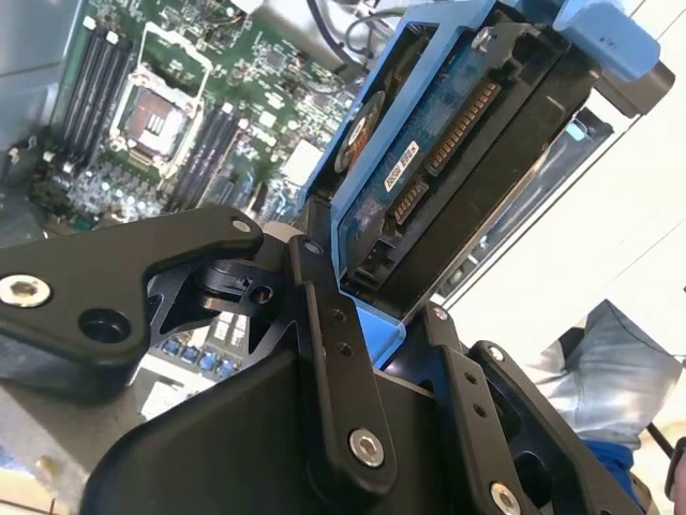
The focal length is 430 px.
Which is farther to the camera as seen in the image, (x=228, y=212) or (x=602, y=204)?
(x=602, y=204)

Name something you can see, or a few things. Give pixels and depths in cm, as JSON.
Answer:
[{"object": "disk", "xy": [450, 161], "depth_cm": 10.5}]

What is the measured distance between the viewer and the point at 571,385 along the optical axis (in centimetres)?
96.3

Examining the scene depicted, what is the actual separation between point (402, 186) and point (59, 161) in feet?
1.567

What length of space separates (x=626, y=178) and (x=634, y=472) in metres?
1.012

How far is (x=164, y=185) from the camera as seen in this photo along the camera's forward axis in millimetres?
478

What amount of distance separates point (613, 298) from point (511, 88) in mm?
798

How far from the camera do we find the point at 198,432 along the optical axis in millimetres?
62

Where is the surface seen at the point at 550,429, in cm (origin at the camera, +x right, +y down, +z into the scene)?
(4.8, 4.0, 9.6)

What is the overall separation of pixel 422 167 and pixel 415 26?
0.085 meters

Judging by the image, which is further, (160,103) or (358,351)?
(160,103)

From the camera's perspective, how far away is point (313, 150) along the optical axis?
0.456m

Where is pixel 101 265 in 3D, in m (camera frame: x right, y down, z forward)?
(-0.043, 0.002, 0.076)

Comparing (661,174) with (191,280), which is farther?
(661,174)

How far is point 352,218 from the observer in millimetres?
137

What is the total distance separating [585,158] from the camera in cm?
31.4

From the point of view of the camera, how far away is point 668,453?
1.041 meters

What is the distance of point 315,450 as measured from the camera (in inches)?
2.55
